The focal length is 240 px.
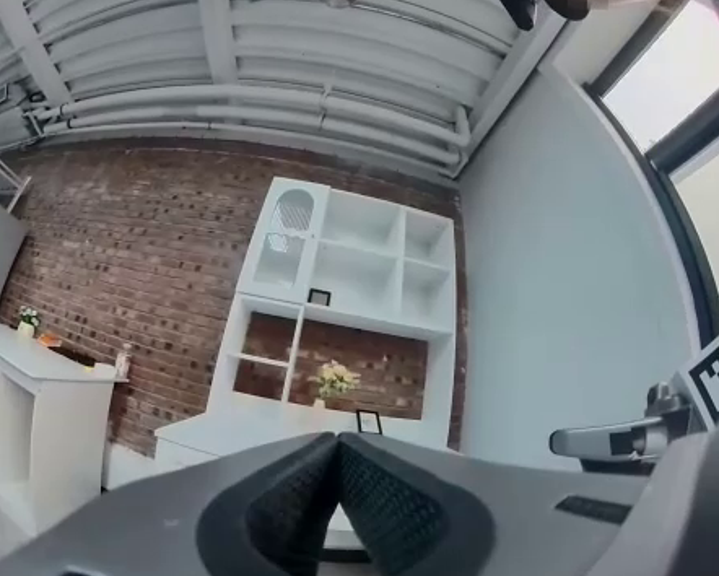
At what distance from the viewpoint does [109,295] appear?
101.0 cm

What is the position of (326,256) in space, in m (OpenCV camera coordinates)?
(-0.164, -0.159, 1.210)

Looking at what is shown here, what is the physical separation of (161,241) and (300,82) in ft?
4.804

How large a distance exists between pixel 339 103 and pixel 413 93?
0.660 m

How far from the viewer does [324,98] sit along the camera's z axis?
129.9 cm

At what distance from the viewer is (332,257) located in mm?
1222

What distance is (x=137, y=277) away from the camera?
3.581ft

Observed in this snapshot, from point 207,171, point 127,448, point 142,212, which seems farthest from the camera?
point 207,171

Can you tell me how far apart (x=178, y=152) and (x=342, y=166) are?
1.248 metres

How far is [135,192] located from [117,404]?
1379 millimetres

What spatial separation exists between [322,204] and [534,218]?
42.78 inches

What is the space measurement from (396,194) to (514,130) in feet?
2.972

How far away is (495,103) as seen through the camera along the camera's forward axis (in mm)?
1338

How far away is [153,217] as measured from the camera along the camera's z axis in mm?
1234

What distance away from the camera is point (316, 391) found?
114.2 centimetres

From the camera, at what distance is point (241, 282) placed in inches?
36.75

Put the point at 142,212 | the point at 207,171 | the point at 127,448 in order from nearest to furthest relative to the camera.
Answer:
the point at 127,448 < the point at 142,212 < the point at 207,171

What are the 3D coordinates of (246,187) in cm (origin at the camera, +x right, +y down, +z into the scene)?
(-72.3, -66.9, 145.8)

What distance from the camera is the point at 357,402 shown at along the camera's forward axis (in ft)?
3.840

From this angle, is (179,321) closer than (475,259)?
Yes

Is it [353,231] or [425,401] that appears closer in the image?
[425,401]

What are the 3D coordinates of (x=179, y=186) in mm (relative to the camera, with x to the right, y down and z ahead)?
(-1183, -714, 1350)
